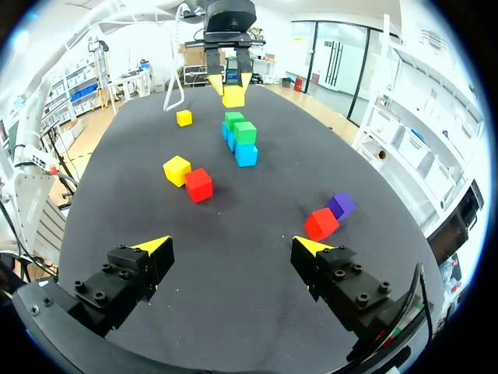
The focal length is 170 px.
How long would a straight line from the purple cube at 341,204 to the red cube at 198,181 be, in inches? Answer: ~8 inches
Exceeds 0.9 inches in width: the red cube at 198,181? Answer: Yes
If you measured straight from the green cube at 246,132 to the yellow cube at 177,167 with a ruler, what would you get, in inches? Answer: ~5 inches
